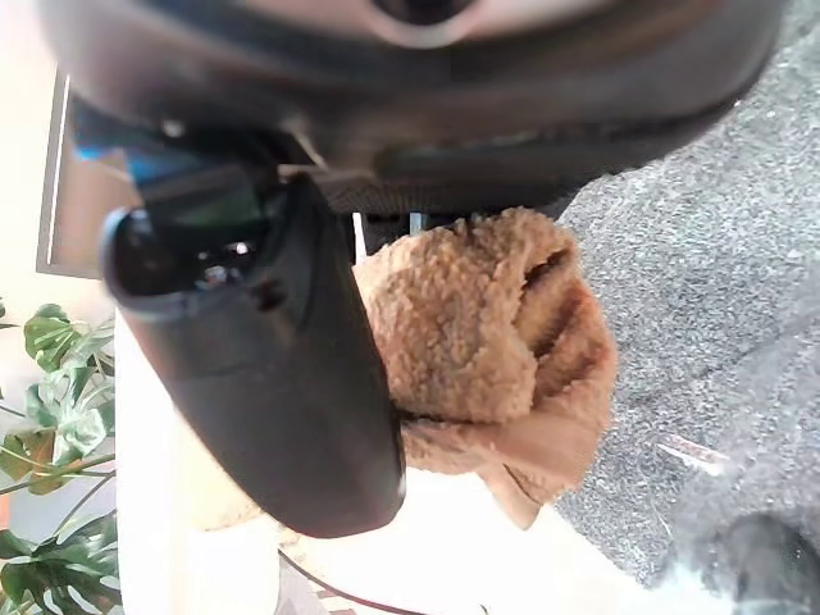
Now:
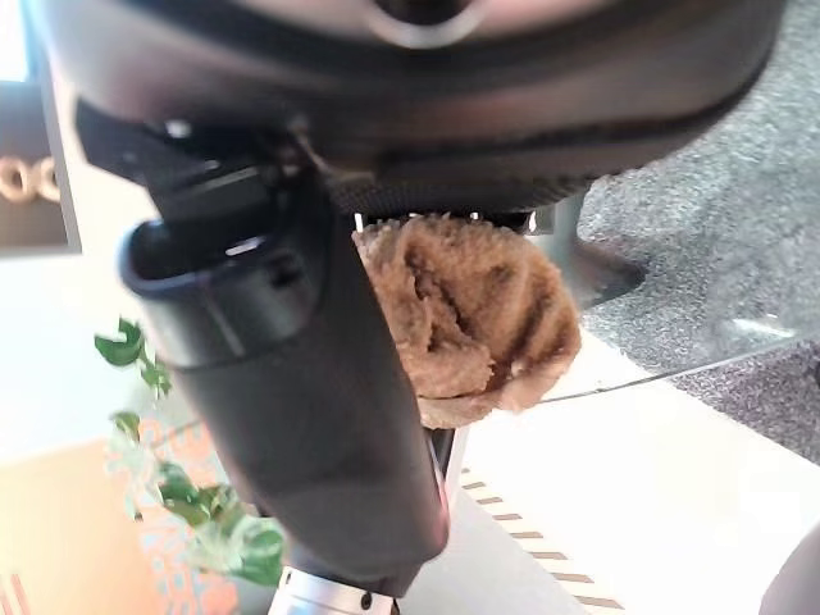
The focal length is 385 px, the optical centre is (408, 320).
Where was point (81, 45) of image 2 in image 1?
on the gripper
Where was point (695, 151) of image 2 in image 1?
[620, 277]
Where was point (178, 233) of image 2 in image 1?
on the gripper
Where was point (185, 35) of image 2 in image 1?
on the gripper
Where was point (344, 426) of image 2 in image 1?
on the gripper
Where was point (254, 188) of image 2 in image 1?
on the gripper
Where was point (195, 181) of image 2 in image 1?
on the gripper
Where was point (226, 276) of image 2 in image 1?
on the gripper
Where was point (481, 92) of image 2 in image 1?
on the gripper
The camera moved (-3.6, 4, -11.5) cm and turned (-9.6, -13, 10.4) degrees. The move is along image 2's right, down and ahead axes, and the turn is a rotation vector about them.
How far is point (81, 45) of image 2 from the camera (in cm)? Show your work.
Match in image 1: it moves with the camera, so can't triangulate
Depth ≈ 3.7 cm
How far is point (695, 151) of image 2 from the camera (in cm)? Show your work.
Match in image 1: (620, 277)
Lens distortion: small
Without the rotation = (620, 277) rotated by (9.6, 13, -10.4) degrees = (745, 140)
Disparity in x = 745 - 695 = 50 px
Pixels from centre = 745 - 408 = 337 px
Depth = (focal length · move right - pixels from centre · move ahead) / disparity = (385 · (-3.6) - 337 · (-11.5)) / 50 = (-1386 - (-3875.5)) / 50 = 2489.5 / 50 = 49.8 cm
